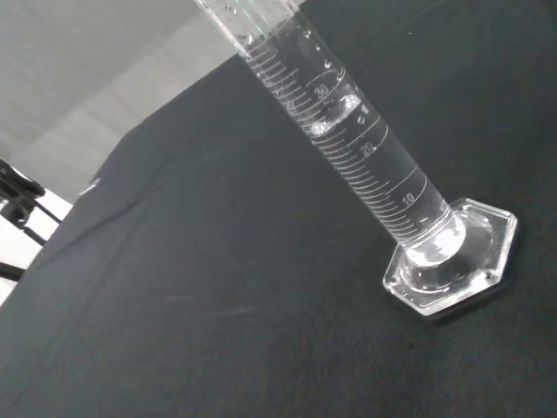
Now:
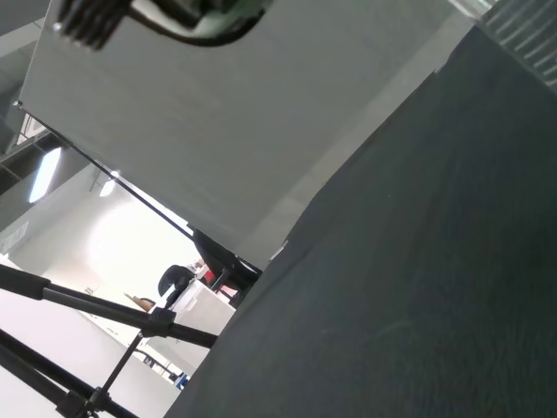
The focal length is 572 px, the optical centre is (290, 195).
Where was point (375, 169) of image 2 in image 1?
[200, 136]
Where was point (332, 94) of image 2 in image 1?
[139, 13]
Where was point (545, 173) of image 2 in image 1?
[350, 215]
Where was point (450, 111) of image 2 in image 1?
[274, 108]
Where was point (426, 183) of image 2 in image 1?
[257, 180]
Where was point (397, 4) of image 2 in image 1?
out of view
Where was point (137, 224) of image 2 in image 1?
out of view
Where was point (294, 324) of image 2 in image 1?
[132, 282]
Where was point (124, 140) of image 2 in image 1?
out of view
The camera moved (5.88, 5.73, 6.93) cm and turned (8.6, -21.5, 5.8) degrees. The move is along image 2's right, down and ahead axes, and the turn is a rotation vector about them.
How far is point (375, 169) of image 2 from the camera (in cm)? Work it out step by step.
In image 1: (200, 136)
Lens distortion: small
With the camera's turn undone = (200, 136) rotated by (-8.6, 21.5, -5.8) degrees = (416, 221)
Shift in y = 221 − 169 = 52 px
Pixels from centre = 221 − 195 = 26 px
Depth = (focal length × move down − pixels from centre × move ahead) / shift = (572 × 5.73 − 26 × 6.93) / 52 = (3277.56 − 180.18) / 52 = 3097.38 / 52 = 59.6 cm
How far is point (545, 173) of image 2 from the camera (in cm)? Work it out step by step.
In image 1: (350, 215)
Lens distortion: small
With the camera's turn undone = (350, 215) rotated by (-8.6, 21.5, -5.8) degrees = (598, 292)
Shift in y = 292 − 173 = 119 px
Pixels from centre = 292 − 195 = 97 px
Depth = (focal length × move down − pixels from centre × move ahead) / shift = (572 × 5.73 − 97 × 6.93) / 119 = (3277.56 − 672.21) / 119 = 2605.35 / 119 = 21.9 cm
